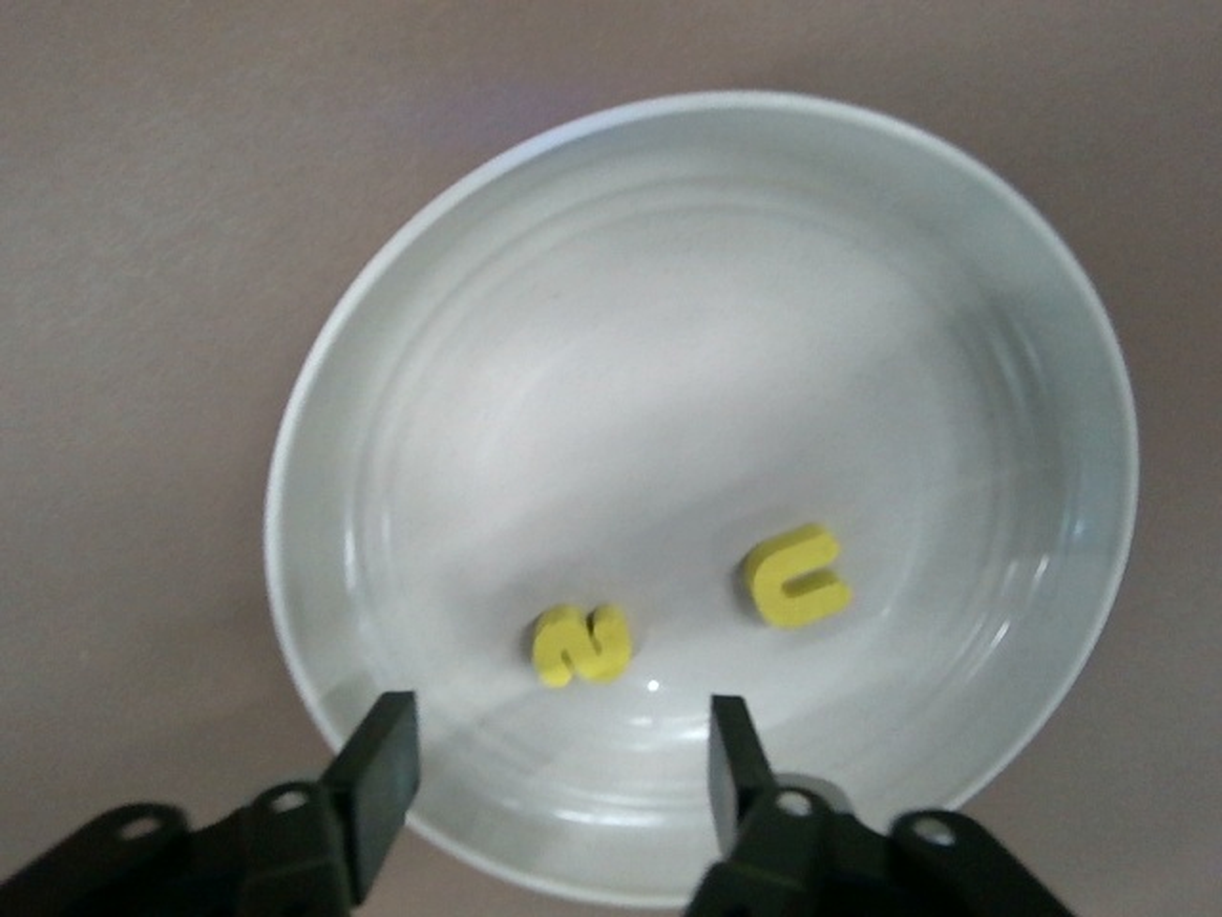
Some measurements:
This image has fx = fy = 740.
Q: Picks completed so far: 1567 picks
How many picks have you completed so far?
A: 1567 picks
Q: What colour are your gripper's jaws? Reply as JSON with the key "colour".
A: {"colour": "black"}
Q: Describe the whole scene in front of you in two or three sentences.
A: A round, pale dish with a raised rim sits on a plain brownish surface. Inside it are two small yellow pieces, one shaped like a U and the other like an S or a 2. The dark jaws of my gripper reach in from the bottom of the view.
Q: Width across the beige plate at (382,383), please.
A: about 19.2 centimetres
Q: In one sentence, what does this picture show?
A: It shows two small yellow character-shaped pieces lying in a round whitish dish, with a gripper's jaws at the bottom edge.
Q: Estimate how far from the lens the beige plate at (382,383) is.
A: about 16.1 centimetres
